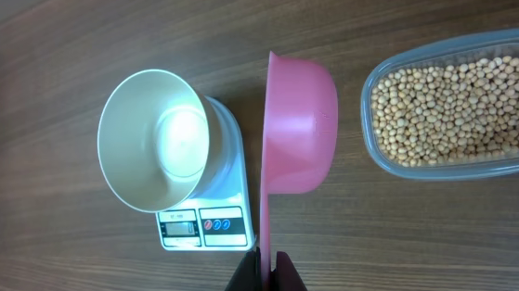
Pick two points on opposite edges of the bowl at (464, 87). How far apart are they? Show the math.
Real size ≈ 12.3 cm
Opposite edges: (458, 37), (476, 178)
Size in pixels = √((476 − 458)² + (178 − 37)²) = 142 px
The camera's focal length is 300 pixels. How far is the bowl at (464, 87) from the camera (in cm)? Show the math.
Depth = focal length × real size / size in pixels = 300 × 12.3 / 142 = 26.0 cm
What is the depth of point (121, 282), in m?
0.50
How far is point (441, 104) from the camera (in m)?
0.28
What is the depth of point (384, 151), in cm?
28.8
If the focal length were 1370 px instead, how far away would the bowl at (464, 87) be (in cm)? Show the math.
Depth = focal length × real size / size in pixels = 1370 × 12.3 / 142 = 118.7 cm
